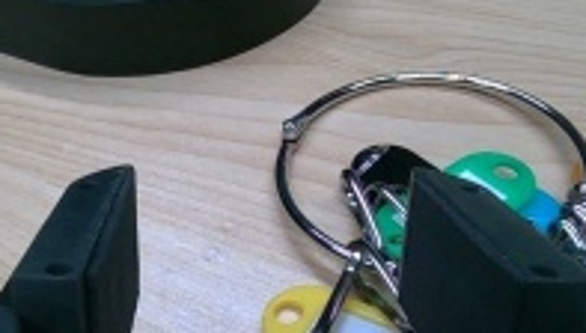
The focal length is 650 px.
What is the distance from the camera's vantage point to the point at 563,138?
0.201 meters

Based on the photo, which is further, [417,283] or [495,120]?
[495,120]

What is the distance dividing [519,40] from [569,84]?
1.08 inches

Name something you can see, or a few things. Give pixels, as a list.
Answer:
- large metal ring [438,138]

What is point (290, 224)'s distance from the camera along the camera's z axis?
0.590 ft

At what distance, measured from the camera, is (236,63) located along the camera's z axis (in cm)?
23.3

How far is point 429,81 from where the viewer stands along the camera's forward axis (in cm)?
22.2

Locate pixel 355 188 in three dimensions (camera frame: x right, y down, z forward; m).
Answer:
(0.016, 0.006, 0.175)

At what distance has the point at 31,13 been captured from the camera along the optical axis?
0.218 meters

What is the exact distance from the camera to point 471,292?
84 millimetres

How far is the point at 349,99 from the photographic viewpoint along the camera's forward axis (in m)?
0.217

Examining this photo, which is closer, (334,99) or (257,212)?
(257,212)

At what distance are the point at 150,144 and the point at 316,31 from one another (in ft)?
0.263

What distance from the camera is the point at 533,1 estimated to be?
0.833 ft

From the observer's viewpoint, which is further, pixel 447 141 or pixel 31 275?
pixel 447 141

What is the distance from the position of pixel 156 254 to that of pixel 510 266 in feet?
0.380

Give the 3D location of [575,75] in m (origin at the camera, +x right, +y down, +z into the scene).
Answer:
(0.090, -0.029, 0.222)

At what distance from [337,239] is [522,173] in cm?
5.1
